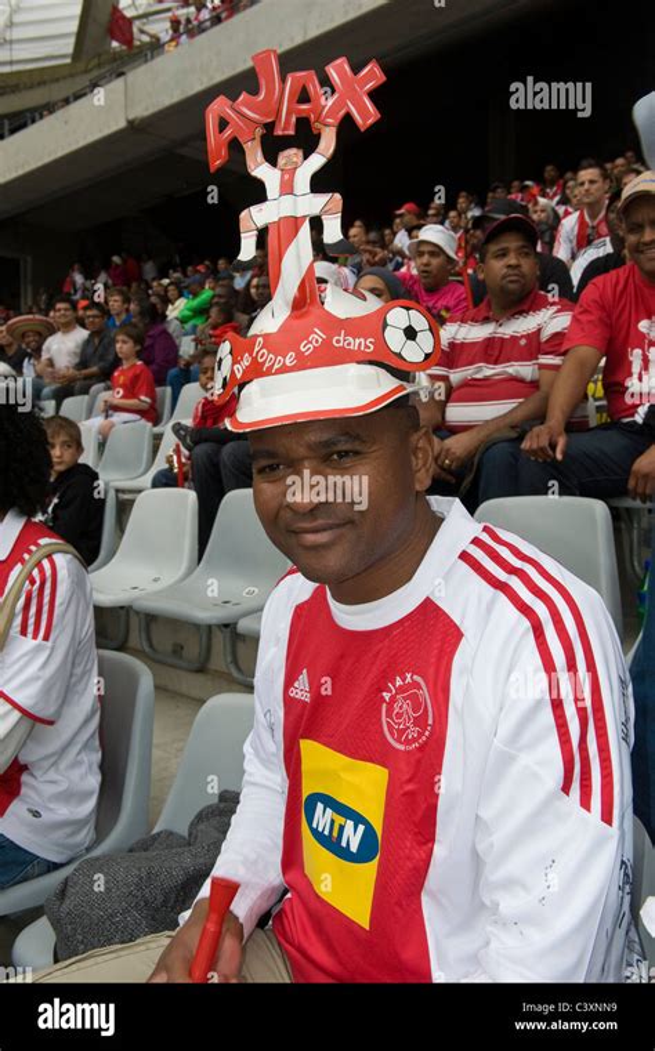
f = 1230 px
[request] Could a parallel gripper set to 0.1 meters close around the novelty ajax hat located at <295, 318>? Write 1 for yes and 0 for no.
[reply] 0
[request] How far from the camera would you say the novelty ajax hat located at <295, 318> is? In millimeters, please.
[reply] ~1243 millimeters
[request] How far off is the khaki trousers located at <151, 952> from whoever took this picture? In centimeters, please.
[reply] ~136.3 centimeters
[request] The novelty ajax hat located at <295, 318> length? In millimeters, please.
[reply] ~377 millimeters
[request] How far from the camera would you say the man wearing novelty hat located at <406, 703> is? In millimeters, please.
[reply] ~1176 millimeters
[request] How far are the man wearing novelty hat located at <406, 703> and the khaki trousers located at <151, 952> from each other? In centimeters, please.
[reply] ~44.8 centimeters
